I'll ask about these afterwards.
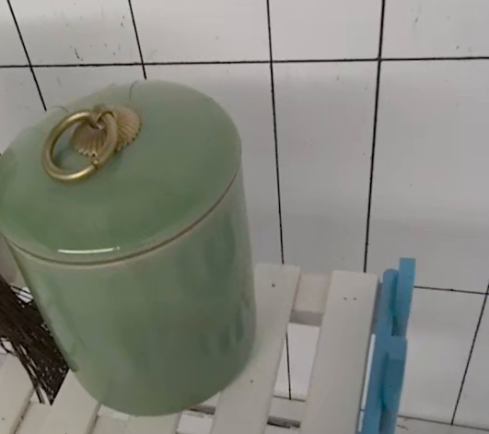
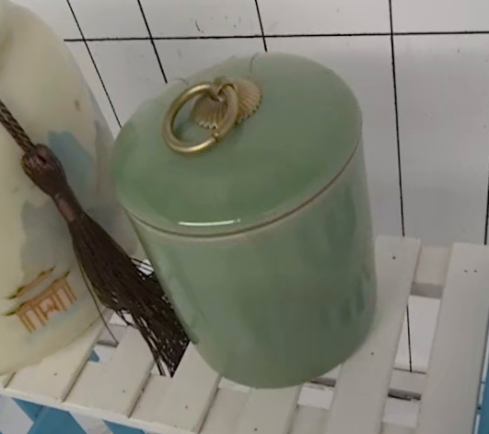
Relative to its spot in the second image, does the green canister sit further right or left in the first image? left
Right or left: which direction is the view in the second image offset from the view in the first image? left
